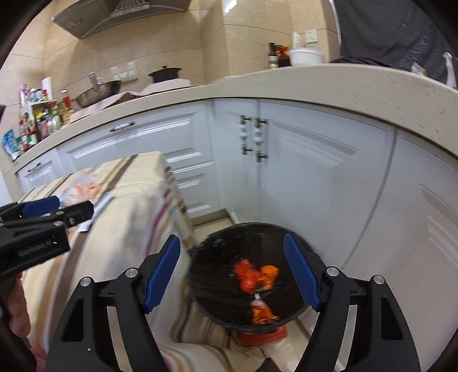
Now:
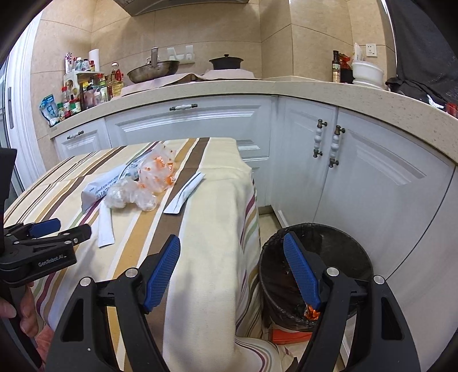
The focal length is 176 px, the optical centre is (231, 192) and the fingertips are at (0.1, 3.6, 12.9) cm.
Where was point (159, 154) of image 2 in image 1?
[80, 180]
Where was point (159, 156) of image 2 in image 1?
[79, 183]
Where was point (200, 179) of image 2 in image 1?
[109, 198]
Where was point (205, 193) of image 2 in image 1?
[109, 210]
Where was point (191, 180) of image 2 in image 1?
[102, 200]
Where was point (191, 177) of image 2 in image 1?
[103, 198]
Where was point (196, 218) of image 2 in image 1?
[98, 234]
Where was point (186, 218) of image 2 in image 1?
[91, 235]
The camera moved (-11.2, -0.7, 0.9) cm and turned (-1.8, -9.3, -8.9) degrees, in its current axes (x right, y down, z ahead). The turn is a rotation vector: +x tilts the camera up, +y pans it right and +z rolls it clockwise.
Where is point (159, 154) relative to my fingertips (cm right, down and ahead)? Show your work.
In image 1: (80, 180)
Lens distortion: too large to triangulate
Estimated depth: about 27.6 cm
Right of the camera: about -12.2 cm
Down from the camera: about -6.5 cm
From the fingertips = (right, down, depth) - fingertips = (-12.2, -6.5, 27.6) - (0.1, 3.6, 12.9) = (-12.3, -10.1, 14.7) cm
Between the fingers? no
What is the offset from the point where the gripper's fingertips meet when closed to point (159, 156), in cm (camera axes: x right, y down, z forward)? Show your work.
In image 1: (79, 183)
Lens distortion: too large to triangulate
Estimated depth: about 25.0 cm
Right of the camera: about -11.0 cm
Down from the camera: about -5.5 cm
From the fingertips = (right, down, depth) - fingertips = (-11.0, -5.5, 25.0) - (0.1, 3.6, 12.9) = (-11.1, -9.1, 12.1) cm
Between the fingers? no
